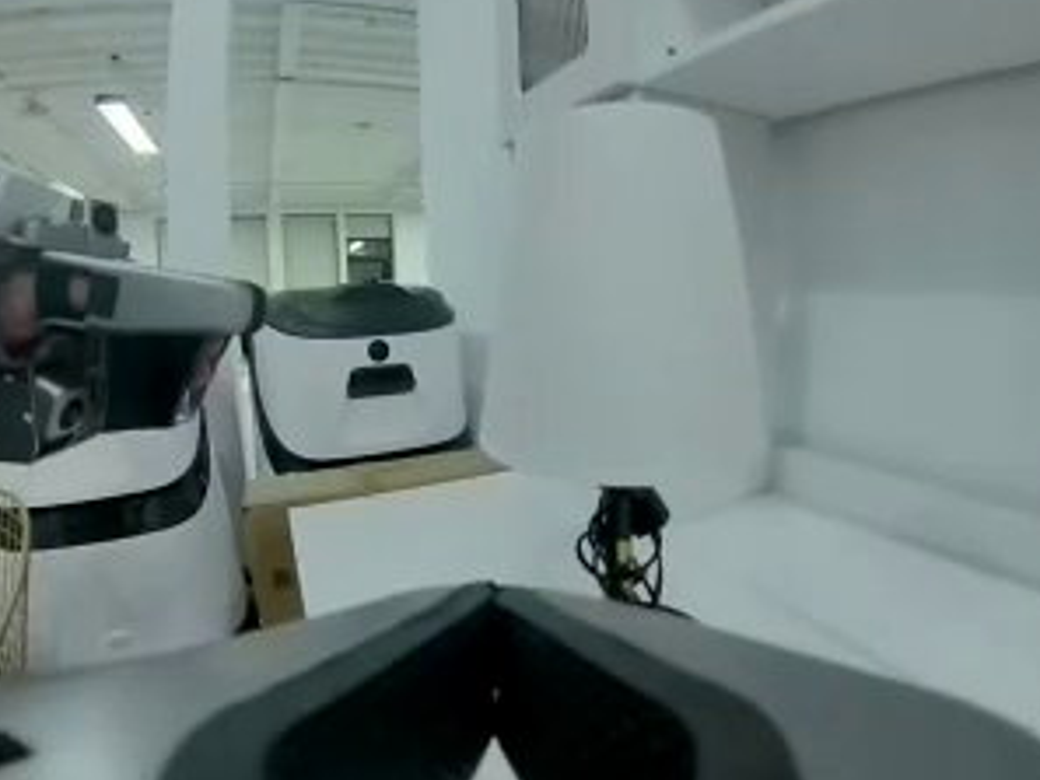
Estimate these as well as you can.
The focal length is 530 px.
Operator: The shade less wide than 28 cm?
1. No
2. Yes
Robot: 2.
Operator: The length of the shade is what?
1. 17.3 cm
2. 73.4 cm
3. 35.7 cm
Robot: 1.
